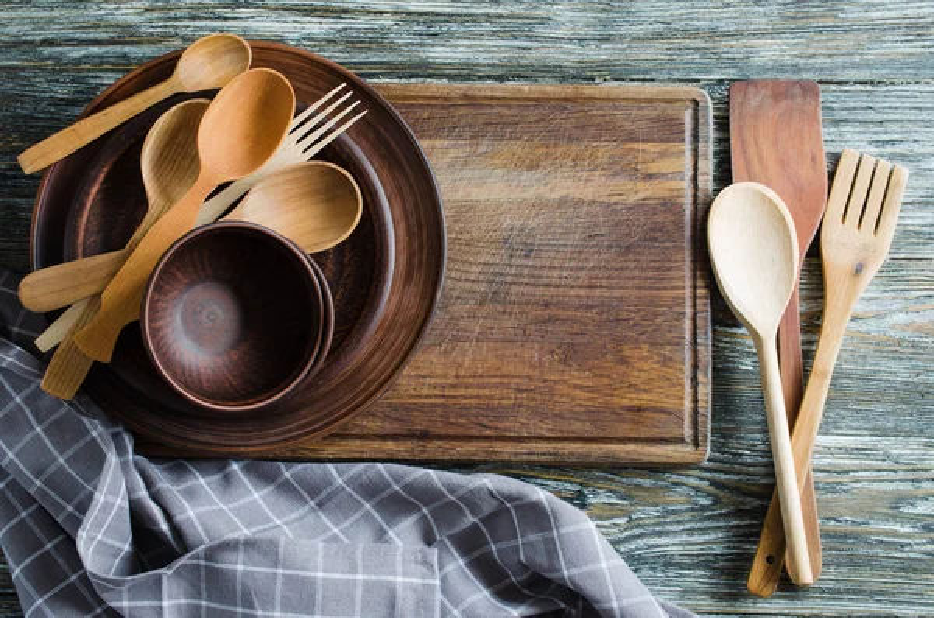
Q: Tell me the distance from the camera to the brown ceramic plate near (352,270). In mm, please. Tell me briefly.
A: 772mm or so.
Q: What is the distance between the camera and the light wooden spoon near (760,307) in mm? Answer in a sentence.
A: It's about 808mm away.
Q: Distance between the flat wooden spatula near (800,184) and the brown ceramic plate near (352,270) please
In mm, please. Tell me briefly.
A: About 279mm, straight-line.
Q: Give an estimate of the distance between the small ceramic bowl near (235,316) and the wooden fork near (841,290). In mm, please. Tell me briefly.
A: Somewhere around 363mm.
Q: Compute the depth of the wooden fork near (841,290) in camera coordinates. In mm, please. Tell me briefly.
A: Maybe 823mm.
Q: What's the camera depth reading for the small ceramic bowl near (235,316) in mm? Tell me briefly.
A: Maybe 761mm.
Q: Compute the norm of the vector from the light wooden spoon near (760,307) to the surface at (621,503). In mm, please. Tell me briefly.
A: Roughly 147mm in a straight line.
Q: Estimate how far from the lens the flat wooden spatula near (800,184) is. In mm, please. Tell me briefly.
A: Somewhere near 824mm.
